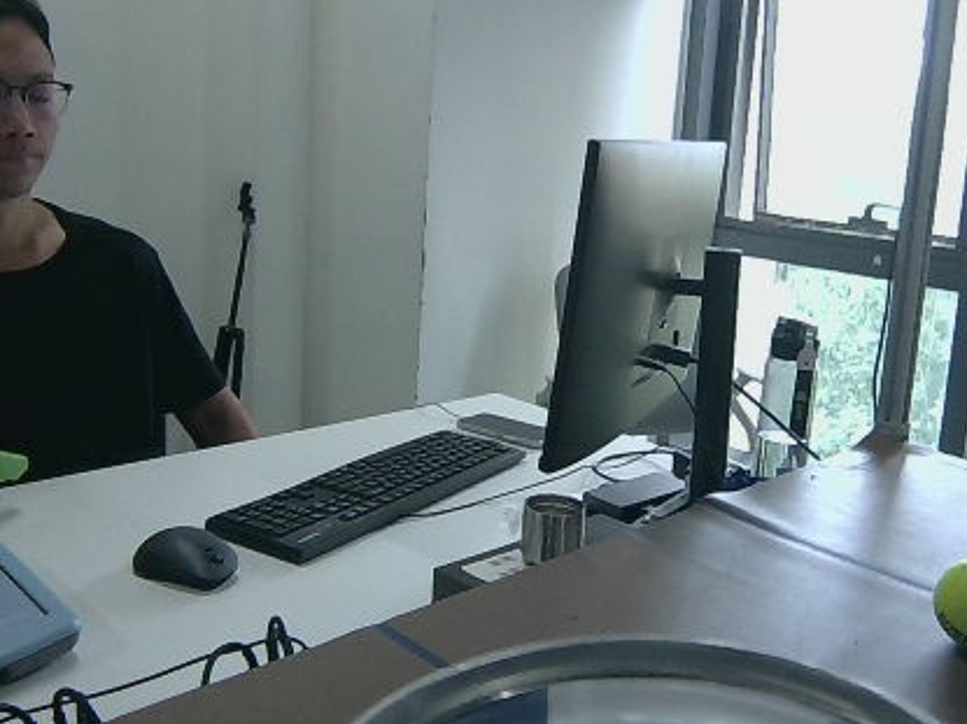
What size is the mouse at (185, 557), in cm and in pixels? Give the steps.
Physical size ≈ 9.8 cm
Edge pixels: (133, 557), (236, 557)
Size in the image = 236 − 133 = 103 px
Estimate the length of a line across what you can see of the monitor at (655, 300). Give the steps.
Physical size ≈ 33.0 cm
Edge pixels: (637, 430), (679, 140)
Size in the image = √((679 − 637)² + (430 − 140)²) = 293 px
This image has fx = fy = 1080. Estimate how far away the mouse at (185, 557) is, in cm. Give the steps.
Depth = focal length × physical size ÷ size in the image = 1080 × 9.8 ÷ 103 = 102.8 cm
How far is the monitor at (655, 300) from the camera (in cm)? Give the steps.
Depth = focal length × physical size ÷ size in the image = 1080 × 33.0 ÷ 293 = 121.6 cm
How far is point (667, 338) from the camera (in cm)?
128.3
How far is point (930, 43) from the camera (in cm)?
122.7
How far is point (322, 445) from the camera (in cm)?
148.0
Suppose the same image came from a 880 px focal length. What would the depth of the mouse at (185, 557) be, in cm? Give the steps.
Depth = focal length × physical size ÷ size in the image = 880 × 9.8 ÷ 103 = 83.7 cm
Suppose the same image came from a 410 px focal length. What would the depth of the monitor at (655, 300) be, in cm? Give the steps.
Depth = focal length × physical size ÷ size in the image = 410 × 33.0 ÷ 293 = 46.2 cm
